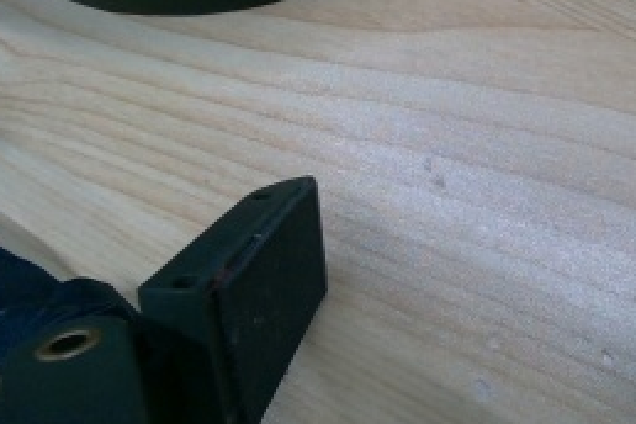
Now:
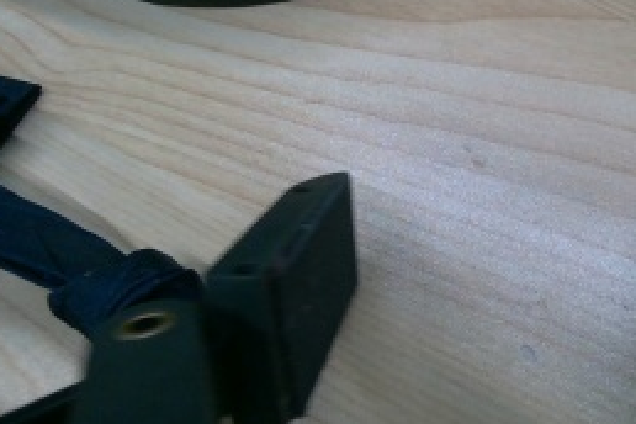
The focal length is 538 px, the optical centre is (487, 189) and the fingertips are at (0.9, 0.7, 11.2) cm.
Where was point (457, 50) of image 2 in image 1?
[421, 62]
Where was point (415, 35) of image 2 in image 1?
[378, 46]
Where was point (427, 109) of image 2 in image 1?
[389, 125]
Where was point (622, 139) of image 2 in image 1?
[590, 157]
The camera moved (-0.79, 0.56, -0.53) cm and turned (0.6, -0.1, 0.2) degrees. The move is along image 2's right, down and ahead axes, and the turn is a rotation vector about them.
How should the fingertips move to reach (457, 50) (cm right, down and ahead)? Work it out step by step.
Match in image 1: (421, 62)
Lens distortion: small
Without the rotation = (421, 62) rotated by (-0.6, 0.1, -0.2) degrees = (422, 68)
Disparity in x = 422 - 457 = -35 px
Pixels from centre = 422 - 487 = -65 px
Depth = (focal length · move right - pixels from centre · move ahead) / disparity = (538 · (-0.79) - (-65) · (-0.53)) / (-35) = (-425.02 - 34.45) / (-35) = -459.47 / (-35) = 13.1 cm
Right of the camera = (x - centre x) · depth / focal length = (457 - 487) · 13.1 / 538 = -0.7 cm
Down from the camera = (y - centre y) · depth / focal length = (50 - 189) · 13.1 / 538 = -3.4 cm
Offset = (right, down, depth) - fingertips = (-0.7, -3.4, 13.1) - (0.9, 0.7, 11.2) = (-1.6, -4.1, 1.9) cm
Between the fingers? no
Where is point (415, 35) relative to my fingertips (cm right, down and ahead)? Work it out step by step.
Match in image 1: (378, 46)
Lens distortion: small
Without the rotation = (378, 46) rotated by (-0.6, 0.1, -0.2) degrees = (379, 52)
Disparity in x = 379 - 415 = -36 px
Pixels from centre = 379 - 487 = -108 px
Depth = (focal length · move right - pixels from centre · move ahead) / disparity = (538 · (-0.79) - (-108) · (-0.53)) / (-36) = (-425.02 - 57.24) / (-36) = -482.26 / (-36) = 13.4 cm
Right of the camera = (x - centre x) · depth / focal length = (415 - 487) · 13.4 / 538 = -1.8 cm
Down from the camera = (y - centre y) · depth / focal length = (35 - 189) · 13.4 / 538 = -3.8 cm
Offset = (right, down, depth) - fingertips = (-1.8, -3.8, 13.4) - (0.9, 0.7, 11.2) = (-2.7, -4.5, 2.2) cm
Between the fingers? no
